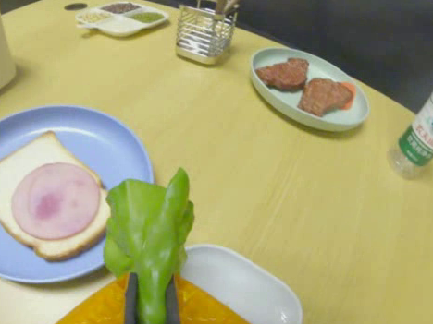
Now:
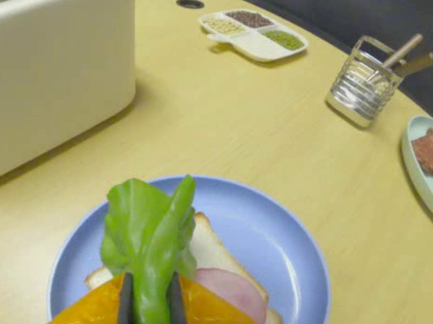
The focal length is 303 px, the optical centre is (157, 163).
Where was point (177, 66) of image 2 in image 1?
[53, 52]
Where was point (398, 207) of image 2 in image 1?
[254, 119]
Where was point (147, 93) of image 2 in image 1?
[26, 72]
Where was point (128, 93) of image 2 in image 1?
[9, 73]
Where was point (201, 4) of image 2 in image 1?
[85, 5]
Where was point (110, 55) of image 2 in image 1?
out of view
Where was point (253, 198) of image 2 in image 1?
[90, 117]
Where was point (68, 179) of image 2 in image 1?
out of view
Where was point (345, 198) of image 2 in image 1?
[191, 117]
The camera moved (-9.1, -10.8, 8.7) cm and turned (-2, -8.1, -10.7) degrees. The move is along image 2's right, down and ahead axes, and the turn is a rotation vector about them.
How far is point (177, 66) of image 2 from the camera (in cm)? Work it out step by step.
Same point in image 1: (53, 52)
Lens distortion: too large to triangulate
Estimated depth ≈ 38.2 cm
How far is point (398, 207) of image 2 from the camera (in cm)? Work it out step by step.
Same point in image 1: (254, 119)
Lens distortion: too large to triangulate
Estimated depth ≈ 26.8 cm
